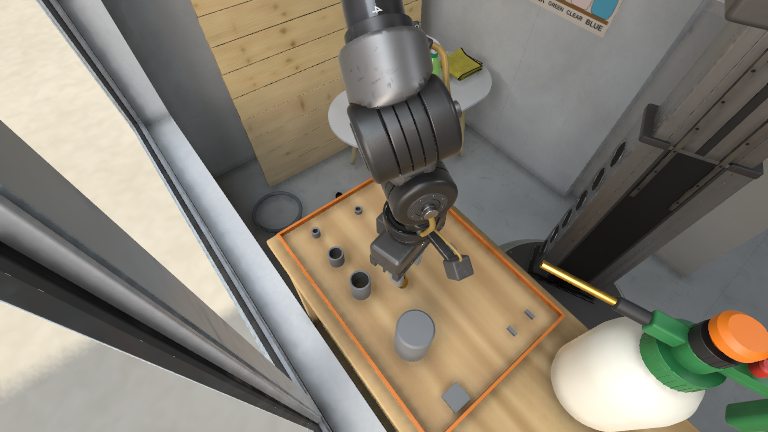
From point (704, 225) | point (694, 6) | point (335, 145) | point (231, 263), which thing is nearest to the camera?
point (231, 263)

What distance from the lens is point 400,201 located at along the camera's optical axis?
349 mm

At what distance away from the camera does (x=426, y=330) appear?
0.484 meters

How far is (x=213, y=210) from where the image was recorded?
3.118 ft

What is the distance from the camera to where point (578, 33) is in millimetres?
1317

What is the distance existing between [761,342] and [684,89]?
1.816ft

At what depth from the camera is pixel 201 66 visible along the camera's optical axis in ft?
4.603

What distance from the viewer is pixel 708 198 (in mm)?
759

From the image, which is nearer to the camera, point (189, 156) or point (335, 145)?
point (189, 156)

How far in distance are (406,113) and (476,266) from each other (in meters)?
0.404

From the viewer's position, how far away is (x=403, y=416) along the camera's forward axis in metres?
0.502

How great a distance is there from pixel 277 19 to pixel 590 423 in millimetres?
1422

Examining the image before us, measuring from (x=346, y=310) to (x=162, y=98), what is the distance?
1285 millimetres

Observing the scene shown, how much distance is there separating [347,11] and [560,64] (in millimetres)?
1415

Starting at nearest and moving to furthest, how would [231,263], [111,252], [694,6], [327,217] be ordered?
[111,252], [327,217], [231,263], [694,6]

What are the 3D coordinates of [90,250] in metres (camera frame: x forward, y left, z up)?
(0.128, 0.104, -0.012)

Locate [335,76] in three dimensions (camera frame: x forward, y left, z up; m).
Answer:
(1.595, 0.214, 0.615)

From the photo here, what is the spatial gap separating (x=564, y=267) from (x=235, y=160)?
1540mm

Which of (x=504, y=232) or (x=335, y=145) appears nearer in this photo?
(x=504, y=232)

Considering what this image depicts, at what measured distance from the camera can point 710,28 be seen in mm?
1071

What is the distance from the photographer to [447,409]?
19.76 inches

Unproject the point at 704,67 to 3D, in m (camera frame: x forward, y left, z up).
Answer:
(0.621, -0.550, 0.255)

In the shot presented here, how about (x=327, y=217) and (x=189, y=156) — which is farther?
(x=189, y=156)
